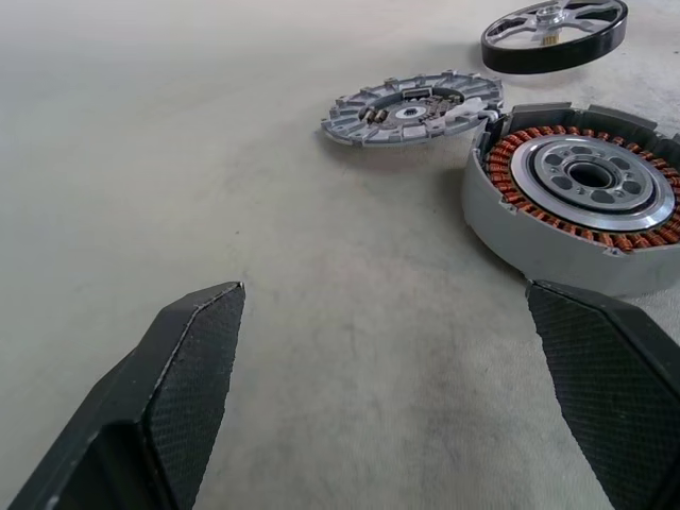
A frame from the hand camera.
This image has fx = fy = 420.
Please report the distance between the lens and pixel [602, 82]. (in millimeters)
~221 mm

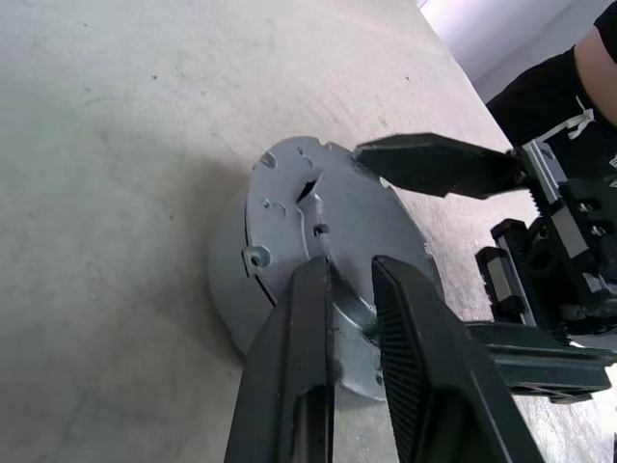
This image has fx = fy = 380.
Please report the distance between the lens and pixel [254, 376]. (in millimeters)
~63 mm

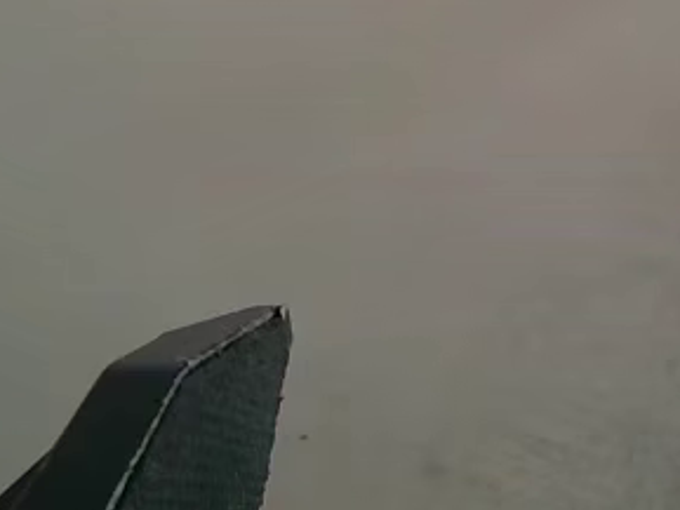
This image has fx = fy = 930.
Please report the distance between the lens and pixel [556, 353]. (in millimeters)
~209 mm

